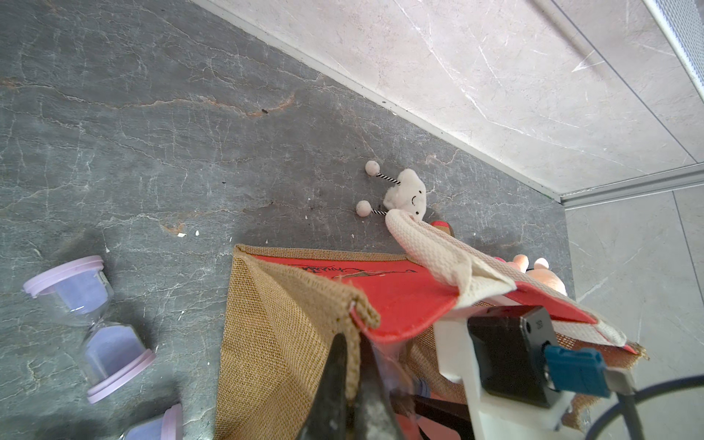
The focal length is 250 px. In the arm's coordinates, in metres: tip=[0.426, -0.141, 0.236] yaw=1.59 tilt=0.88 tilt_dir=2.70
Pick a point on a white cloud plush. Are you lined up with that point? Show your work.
White cloud plush: at (406, 191)
Spot straight below the gripper: (260, 311)
Offset right in the picture: about 0.181 m
Offset up in the picture: about 0.151 m
Picture right, in the arm's axes = (cos(yaw), sin(yaw)) = (cos(1.59), sin(1.59)) = (-0.019, 1.000)
Picture up, in the arm's axes = (-sin(yaw), cos(yaw)) = (-1.000, -0.019)
Move = offset right * picture right + offset up * picture up = 0.181 * (-0.019, 1.000) + 0.151 * (-1.000, -0.019) = (-0.154, 0.178) m
New position = tip + move = (0.426, -0.141) + (-0.154, 0.178) = (0.272, 0.037) m
Distance to move = sqrt((-0.154)^2 + 0.178^2) = 0.235 m
Lined up (within 0.02 m)? 0.235 >= 0.02, so no
